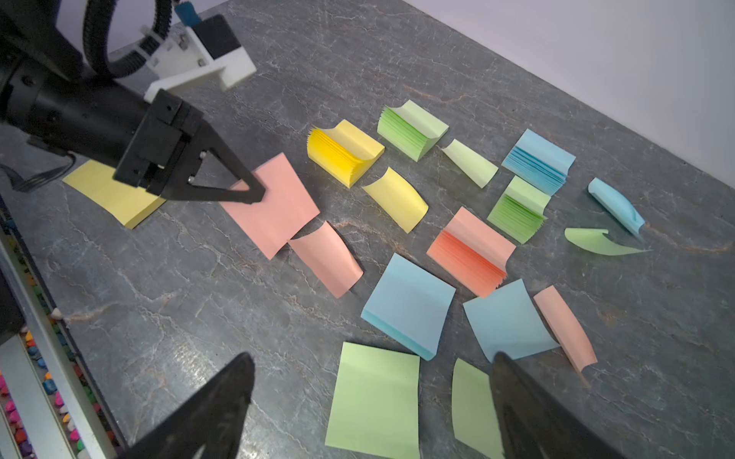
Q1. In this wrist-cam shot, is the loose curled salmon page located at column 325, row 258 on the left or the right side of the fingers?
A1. I'm going with left.

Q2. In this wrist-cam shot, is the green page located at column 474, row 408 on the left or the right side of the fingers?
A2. I'm going with right.

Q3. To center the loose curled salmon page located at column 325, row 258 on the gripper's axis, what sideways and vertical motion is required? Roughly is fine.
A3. Move 5 centimeters left and 8 centimeters down.

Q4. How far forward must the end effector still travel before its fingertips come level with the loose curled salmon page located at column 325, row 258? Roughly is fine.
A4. 19 centimeters ahead.

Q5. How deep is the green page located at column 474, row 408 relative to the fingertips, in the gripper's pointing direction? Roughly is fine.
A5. Approx. 8 centimeters.

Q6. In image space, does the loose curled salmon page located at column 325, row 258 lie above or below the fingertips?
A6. In the frame, the loose curled salmon page located at column 325, row 258 is above the fingertips.

